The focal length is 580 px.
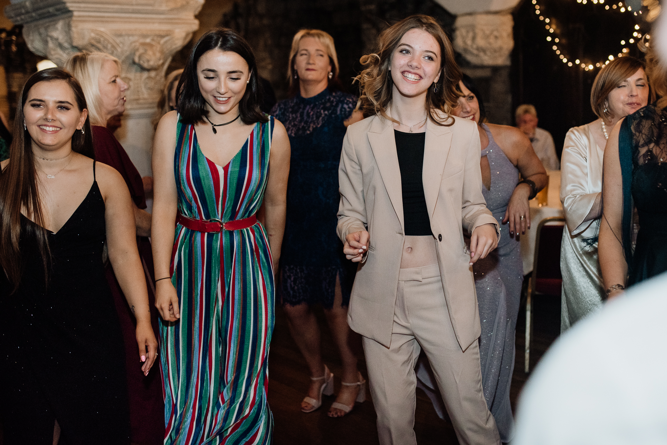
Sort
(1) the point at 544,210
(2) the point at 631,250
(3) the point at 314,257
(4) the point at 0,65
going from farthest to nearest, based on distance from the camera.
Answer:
(4) the point at 0,65 → (1) the point at 544,210 → (3) the point at 314,257 → (2) the point at 631,250

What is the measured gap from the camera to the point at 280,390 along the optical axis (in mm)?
3141

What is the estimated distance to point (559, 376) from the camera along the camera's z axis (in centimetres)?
89

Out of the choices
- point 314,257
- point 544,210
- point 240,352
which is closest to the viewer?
point 240,352

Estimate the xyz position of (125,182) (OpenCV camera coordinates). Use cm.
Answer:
(-80, -16, 225)

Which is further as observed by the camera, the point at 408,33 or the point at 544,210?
the point at 544,210

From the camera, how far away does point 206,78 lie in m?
1.98

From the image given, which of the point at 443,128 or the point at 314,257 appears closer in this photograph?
the point at 443,128

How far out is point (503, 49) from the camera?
5.58 metres

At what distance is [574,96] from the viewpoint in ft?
18.2

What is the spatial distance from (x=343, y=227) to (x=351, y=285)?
981mm

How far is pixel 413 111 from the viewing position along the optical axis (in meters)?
1.92

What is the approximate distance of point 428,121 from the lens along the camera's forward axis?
6.21 feet

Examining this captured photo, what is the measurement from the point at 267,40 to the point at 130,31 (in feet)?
12.2

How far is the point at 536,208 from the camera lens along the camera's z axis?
11.1 ft

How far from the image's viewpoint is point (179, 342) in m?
2.06

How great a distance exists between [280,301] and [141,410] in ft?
2.92

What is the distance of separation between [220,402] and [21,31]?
209 inches

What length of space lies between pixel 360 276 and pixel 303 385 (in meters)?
1.46

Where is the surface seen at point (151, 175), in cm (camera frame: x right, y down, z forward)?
(-117, -30, 376)

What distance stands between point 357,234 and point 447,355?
486 millimetres

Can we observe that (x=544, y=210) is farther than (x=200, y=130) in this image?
Yes

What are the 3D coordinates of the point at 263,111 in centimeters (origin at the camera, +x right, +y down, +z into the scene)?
(-30, -47, 246)
